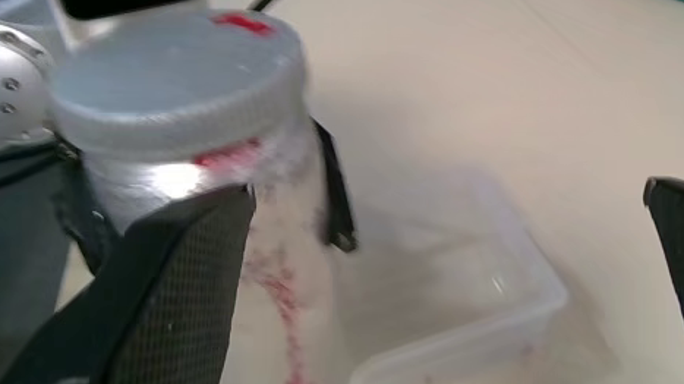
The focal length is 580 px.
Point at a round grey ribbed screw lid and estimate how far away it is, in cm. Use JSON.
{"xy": [185, 85], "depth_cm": 11.3}
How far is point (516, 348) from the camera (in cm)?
26.7
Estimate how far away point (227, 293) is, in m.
0.09
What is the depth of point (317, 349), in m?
0.16
